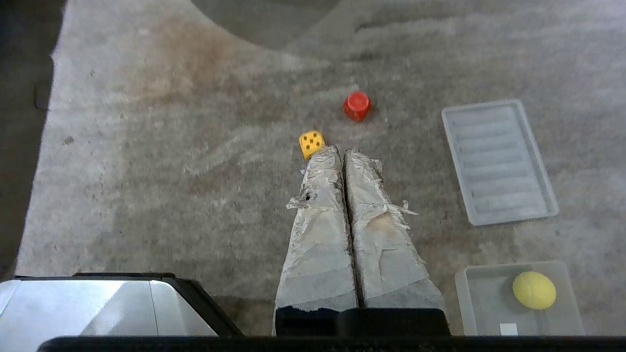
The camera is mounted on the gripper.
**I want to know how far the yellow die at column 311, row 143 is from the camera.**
Approximately 66.8 cm.

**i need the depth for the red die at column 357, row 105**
Estimated at 68.9 cm.

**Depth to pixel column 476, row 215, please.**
Estimated at 65.0 cm.

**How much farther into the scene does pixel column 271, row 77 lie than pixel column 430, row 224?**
Roughly 12.8 cm.

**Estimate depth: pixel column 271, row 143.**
About 73.0 cm.

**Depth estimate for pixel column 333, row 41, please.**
I'd say 80.1 cm.

